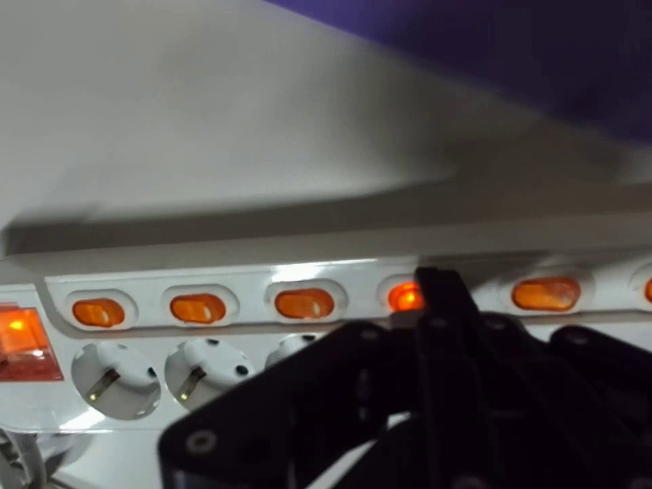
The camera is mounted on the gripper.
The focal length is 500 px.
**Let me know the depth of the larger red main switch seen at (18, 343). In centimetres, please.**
21.2 cm

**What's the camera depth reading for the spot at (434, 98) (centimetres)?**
18.1 cm

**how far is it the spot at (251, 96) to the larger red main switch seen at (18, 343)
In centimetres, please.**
14.0 cm

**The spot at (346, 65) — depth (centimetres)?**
18.3 cm

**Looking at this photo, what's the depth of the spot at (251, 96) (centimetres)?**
19.3 cm

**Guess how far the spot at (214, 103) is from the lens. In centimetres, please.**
19.7 cm

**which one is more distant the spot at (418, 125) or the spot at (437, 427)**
The spot at (418, 125)

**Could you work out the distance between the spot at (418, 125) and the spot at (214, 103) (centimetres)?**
7.9 cm

